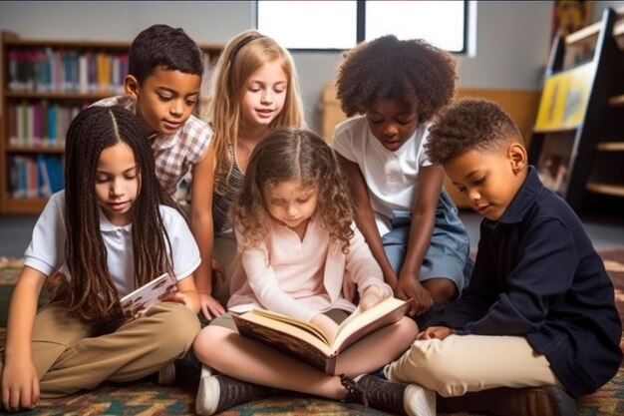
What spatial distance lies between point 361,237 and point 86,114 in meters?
0.57

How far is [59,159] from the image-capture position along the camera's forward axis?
14.6 ft

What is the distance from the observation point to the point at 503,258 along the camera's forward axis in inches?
43.1

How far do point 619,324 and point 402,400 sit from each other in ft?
1.16

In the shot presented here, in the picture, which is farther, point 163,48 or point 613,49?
point 613,49

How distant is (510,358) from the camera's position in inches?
38.4

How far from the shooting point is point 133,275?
3.98 ft

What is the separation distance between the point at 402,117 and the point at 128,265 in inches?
25.2

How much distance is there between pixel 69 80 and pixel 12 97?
386 mm

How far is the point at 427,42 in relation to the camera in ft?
5.13

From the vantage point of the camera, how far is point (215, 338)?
1.12 m

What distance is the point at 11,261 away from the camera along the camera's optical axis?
2406 mm

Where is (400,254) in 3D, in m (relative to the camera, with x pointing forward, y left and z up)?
(1.57, -0.20, -0.11)

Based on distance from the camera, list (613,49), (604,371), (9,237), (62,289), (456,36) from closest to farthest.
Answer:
(604,371), (62,289), (9,237), (613,49), (456,36)

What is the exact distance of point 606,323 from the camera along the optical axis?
1003mm

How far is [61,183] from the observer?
445 centimetres

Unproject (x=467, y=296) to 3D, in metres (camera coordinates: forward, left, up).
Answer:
(1.22, -0.28, -0.16)

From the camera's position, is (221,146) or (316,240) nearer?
(316,240)

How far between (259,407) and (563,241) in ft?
1.73

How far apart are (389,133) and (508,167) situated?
44 centimetres

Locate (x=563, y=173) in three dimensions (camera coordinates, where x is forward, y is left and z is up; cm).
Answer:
(400, -148, 21)

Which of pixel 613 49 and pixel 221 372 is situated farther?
pixel 613 49

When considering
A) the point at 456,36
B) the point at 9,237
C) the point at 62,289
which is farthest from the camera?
the point at 456,36
